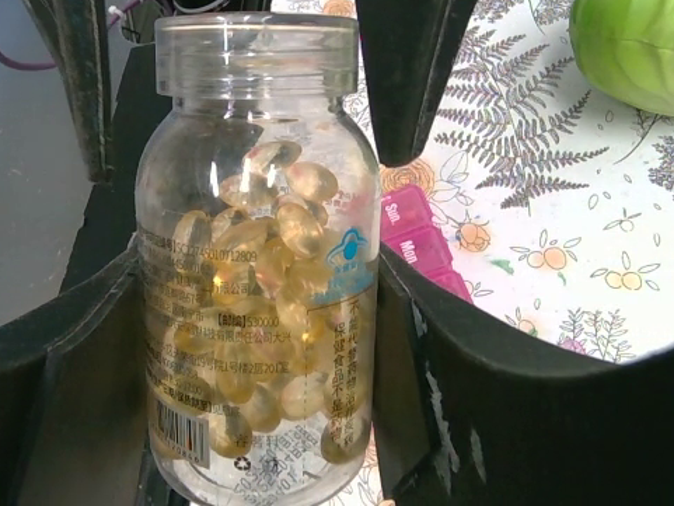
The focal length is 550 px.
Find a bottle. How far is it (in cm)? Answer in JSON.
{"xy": [257, 196], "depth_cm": 9.6}
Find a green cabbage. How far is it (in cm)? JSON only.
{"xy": [642, 18], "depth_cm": 26.3}
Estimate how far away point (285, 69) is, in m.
0.10
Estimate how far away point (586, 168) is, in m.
0.32
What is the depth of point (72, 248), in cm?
42.0
